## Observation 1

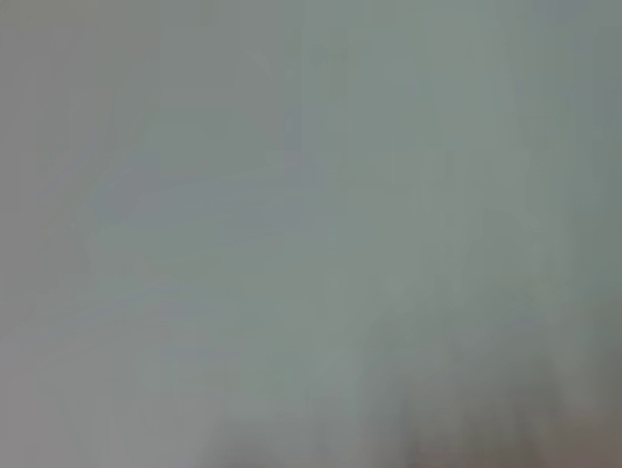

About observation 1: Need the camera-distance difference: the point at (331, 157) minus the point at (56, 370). -14.2 cm
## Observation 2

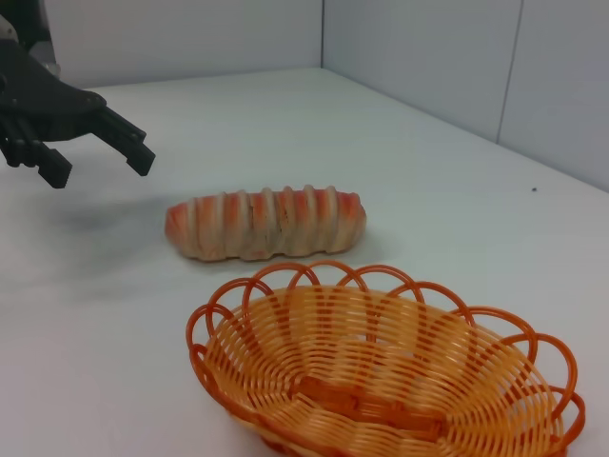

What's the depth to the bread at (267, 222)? 40.6 cm
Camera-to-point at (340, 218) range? 41.6 cm
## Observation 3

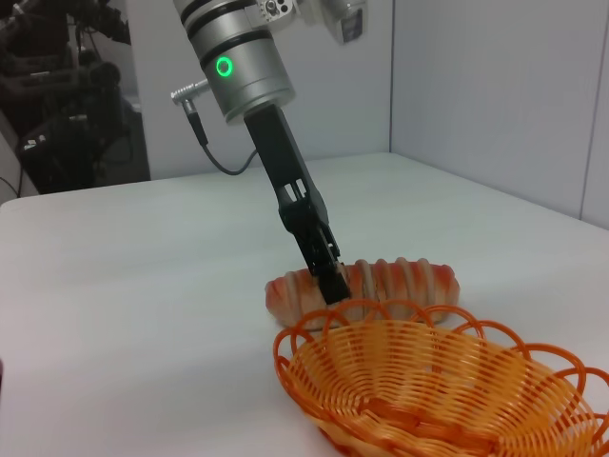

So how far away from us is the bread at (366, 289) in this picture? 42.0 cm
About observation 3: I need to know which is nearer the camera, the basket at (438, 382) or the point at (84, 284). The basket at (438, 382)
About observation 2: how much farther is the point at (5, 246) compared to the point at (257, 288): 8.7 cm
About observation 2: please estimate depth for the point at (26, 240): 44.8 cm
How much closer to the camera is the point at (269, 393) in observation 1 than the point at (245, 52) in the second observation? 60.8 cm
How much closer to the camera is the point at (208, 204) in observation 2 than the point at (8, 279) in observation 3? 13.9 cm
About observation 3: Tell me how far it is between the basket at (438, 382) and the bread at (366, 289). 9.0 cm
